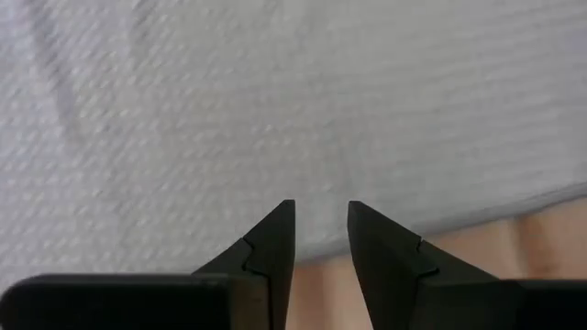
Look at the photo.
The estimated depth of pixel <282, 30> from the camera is 18.7 centimetres.
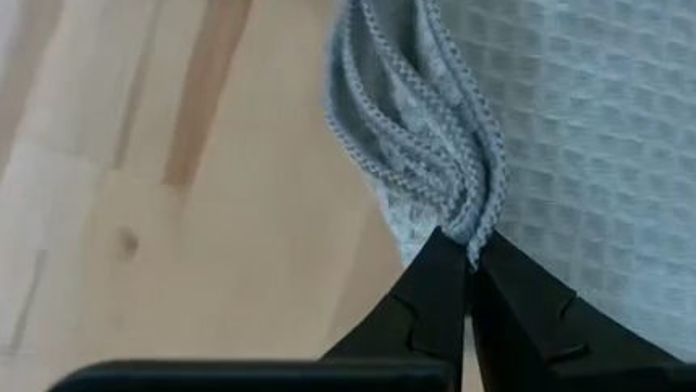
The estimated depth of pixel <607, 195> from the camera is 13.1 centimetres.
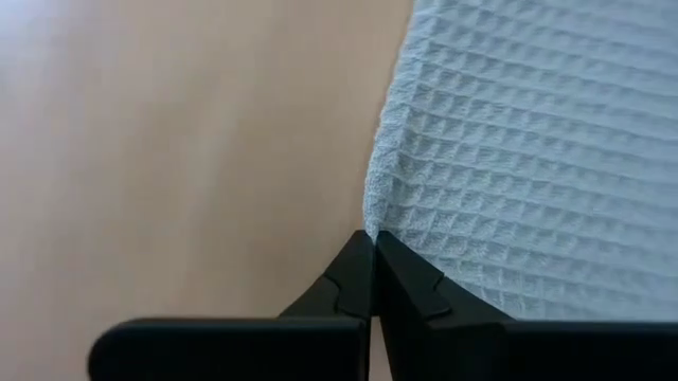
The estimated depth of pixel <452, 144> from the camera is 11.3 centimetres.
